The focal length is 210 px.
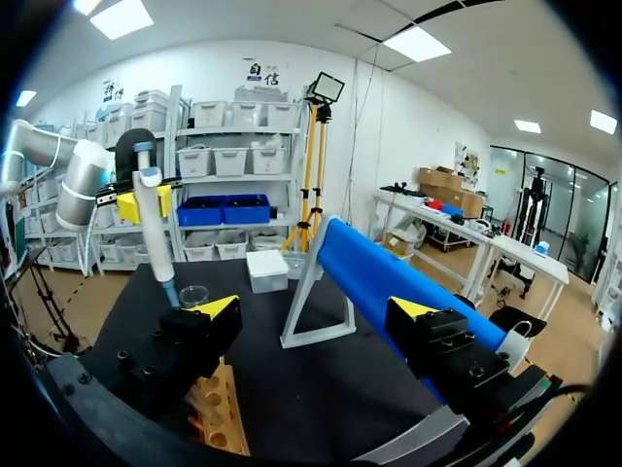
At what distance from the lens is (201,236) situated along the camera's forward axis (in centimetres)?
191.9

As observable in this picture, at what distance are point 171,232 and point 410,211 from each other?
2.291 m

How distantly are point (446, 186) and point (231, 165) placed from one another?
3.129m

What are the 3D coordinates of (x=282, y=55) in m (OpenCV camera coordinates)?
(-0.387, -2.018, 1.768)

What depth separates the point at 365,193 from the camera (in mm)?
2745

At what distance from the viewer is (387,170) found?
2765 mm

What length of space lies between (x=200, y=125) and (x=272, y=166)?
742mm

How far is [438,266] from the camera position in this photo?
1.945m

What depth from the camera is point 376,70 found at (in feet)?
7.215

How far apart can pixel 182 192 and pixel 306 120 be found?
1428 mm

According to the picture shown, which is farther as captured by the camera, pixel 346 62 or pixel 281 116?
pixel 346 62

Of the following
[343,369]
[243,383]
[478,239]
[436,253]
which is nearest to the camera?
[243,383]

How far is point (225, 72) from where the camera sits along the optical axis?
1.637m

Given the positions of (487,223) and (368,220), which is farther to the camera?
(368,220)

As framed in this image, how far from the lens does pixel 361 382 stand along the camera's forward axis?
28.4 centimetres

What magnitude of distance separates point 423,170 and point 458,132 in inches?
66.17

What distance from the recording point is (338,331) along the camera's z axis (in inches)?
15.67

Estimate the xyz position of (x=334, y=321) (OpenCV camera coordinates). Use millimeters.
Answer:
(46, 223, 449)

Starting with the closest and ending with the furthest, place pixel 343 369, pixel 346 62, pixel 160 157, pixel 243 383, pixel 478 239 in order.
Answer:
pixel 243 383 < pixel 343 369 < pixel 478 239 < pixel 160 157 < pixel 346 62

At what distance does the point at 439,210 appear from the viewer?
1770 mm

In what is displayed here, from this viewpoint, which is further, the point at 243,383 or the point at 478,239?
the point at 478,239

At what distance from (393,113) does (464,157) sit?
2.169 m

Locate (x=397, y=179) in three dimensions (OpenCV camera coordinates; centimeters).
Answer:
(123.9, -72.4, 287.8)
